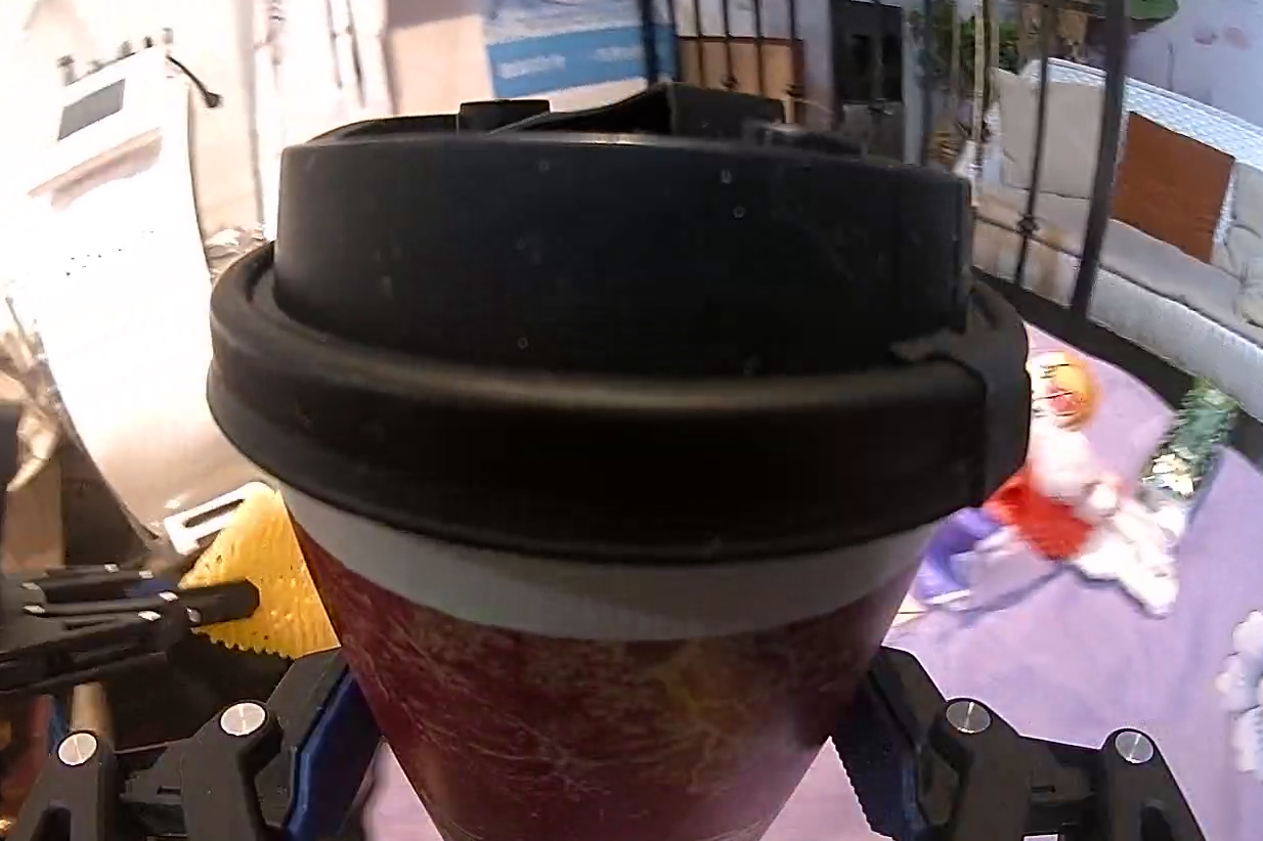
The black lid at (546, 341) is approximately 2.6 centimetres in width.
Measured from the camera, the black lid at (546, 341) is 3.9 centimetres away.
